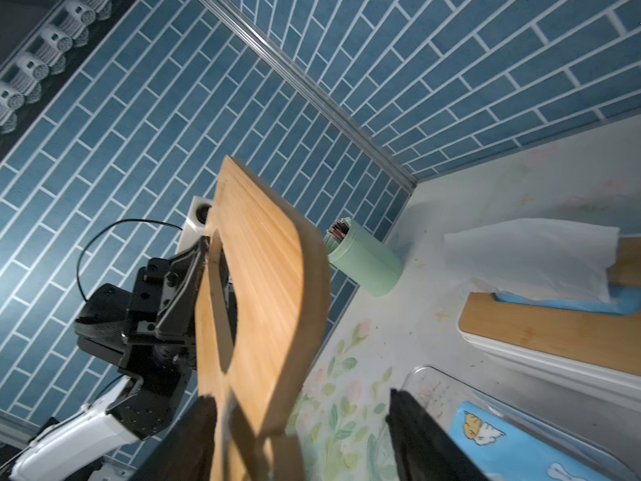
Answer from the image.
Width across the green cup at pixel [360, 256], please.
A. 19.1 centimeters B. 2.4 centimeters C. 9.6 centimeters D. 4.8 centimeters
C

